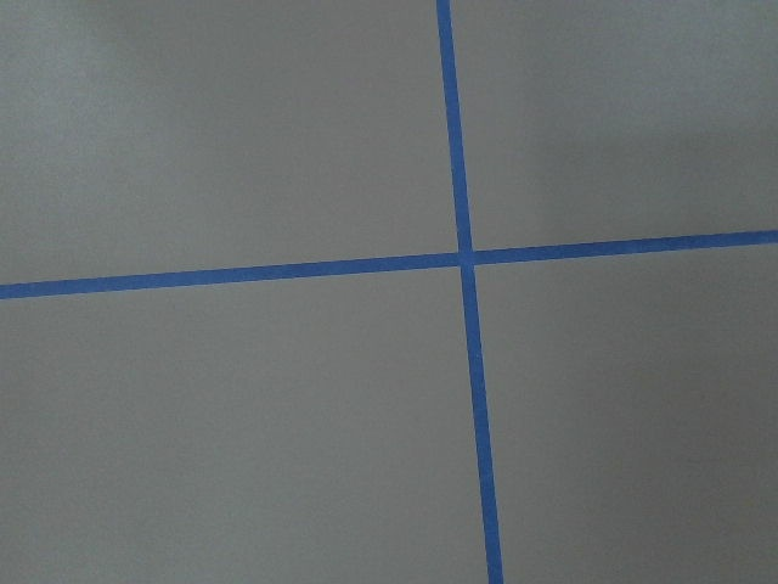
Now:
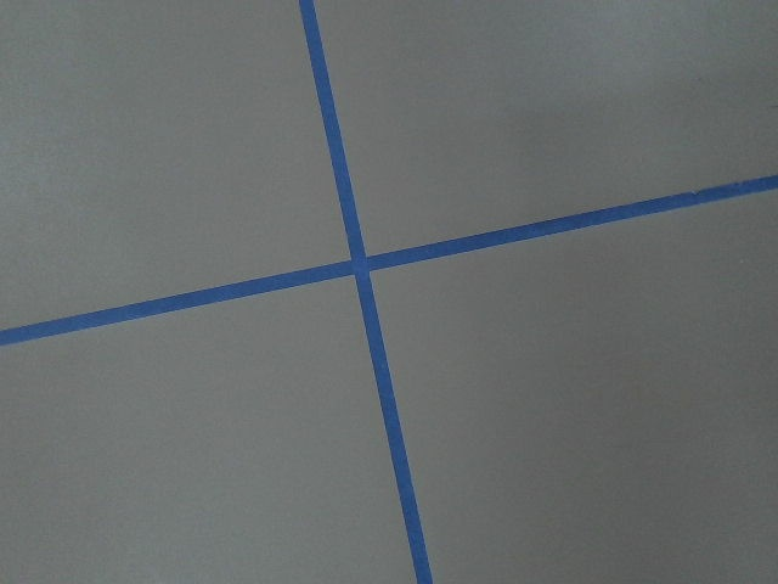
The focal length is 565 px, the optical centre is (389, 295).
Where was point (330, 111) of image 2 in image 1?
[454, 111]
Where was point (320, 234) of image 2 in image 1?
[432, 224]
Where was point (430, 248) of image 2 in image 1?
[535, 250]
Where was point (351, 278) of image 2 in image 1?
[456, 268]
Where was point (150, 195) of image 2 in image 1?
[278, 169]
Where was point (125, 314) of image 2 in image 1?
[241, 277]
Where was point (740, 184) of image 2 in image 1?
out of view
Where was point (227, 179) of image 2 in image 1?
[352, 163]
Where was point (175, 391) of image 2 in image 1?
[279, 354]
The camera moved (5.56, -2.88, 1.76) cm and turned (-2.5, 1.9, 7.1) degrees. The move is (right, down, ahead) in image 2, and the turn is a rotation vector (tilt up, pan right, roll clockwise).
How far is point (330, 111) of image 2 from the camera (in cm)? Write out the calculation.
Match in image 1: (454, 111)
Lens distortion: small
With the camera's turn undone = (454, 111) rotated by (2.5, -1.9, -7.1) degrees = (411, 78)
Disparity in x = 411 - 330 = 81 px
Pixels from centre = 411 - 389 = 22 px
Depth = (focal length · move right - pixels from centre · move ahead) / disparity = (565 · 5.56 - 22 · 1.76) / 81 = (3141.4 - 38.72) / 81 = 3102.68 / 81 = 38.3 cm
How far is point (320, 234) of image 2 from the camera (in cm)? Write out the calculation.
Match in image 1: (432, 224)
Lens distortion: small
With the camera's turn undone = (432, 224) rotated by (2.5, -1.9, -7.1) degrees = (403, 195)
Disparity in x = 403 - 320 = 83 px
Pixels from centre = 403 - 389 = 14 px
Depth = (focal length · move right - pixels from centre · move ahead) / disparity = (565 · 5.56 - 14 · 1.76) / 83 = (3141.4 - 24.64) / 83 = 3116.76 / 83 = 37.6 cm
